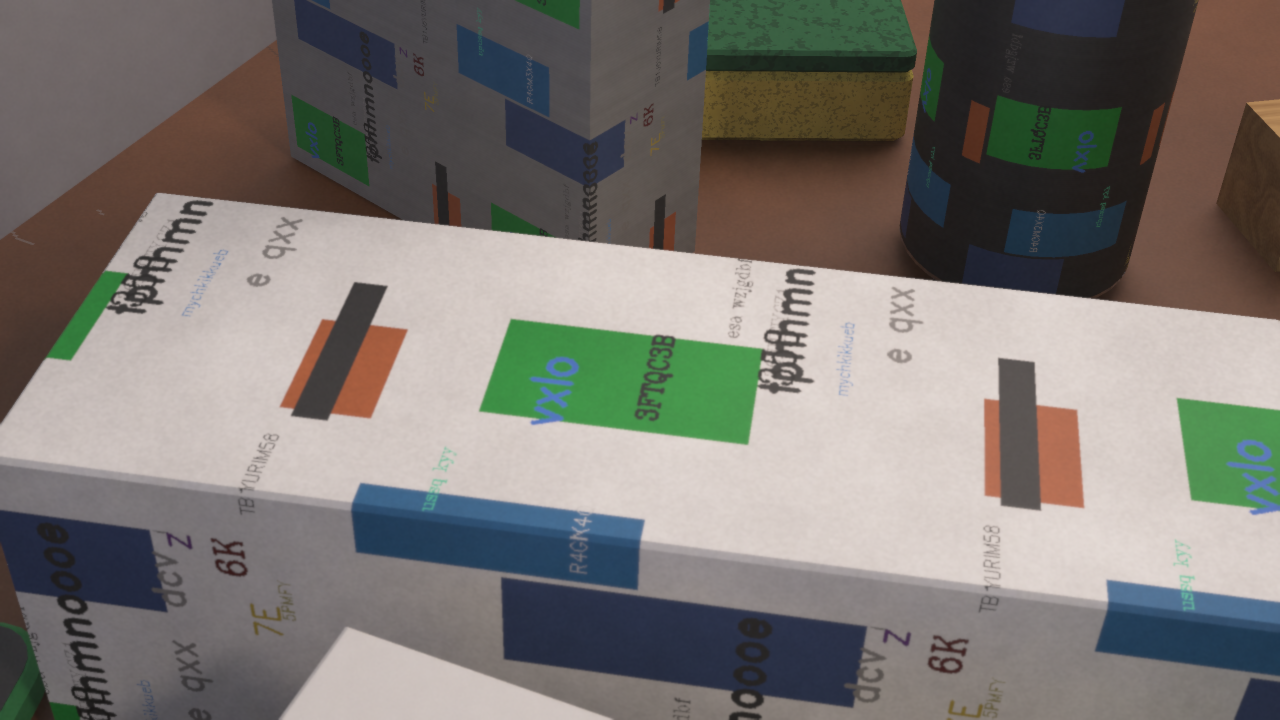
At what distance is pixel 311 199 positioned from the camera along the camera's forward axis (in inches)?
15.87

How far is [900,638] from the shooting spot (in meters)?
0.232

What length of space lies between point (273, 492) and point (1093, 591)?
11.3 centimetres

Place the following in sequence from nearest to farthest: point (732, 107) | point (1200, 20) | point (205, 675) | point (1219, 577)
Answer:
point (1219, 577)
point (205, 675)
point (732, 107)
point (1200, 20)

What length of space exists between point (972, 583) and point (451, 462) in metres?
0.074

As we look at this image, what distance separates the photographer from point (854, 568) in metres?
0.226

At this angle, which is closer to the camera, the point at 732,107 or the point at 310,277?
the point at 310,277

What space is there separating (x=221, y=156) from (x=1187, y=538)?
0.879 ft

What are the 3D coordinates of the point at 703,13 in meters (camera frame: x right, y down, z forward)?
(0.013, -0.072, 0.349)

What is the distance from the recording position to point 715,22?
0.421 meters

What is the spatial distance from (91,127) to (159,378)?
0.706 metres

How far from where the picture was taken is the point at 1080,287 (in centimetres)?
37.0

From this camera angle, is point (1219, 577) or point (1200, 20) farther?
point (1200, 20)

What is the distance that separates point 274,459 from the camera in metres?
0.239

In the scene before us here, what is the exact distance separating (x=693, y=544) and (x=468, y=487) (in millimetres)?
33

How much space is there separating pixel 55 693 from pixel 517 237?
105 mm

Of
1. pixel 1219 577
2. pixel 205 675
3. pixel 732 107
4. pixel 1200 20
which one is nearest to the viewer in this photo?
pixel 1219 577

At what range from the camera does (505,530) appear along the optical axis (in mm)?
231

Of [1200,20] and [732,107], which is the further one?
[1200,20]

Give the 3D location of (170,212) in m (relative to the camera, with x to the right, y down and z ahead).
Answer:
(-0.080, -0.025, 0.285)

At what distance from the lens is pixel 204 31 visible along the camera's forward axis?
973 millimetres

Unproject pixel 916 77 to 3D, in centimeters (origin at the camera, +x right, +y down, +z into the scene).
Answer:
(7.5, -7.7, 45.6)

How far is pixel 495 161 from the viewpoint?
36.2 centimetres
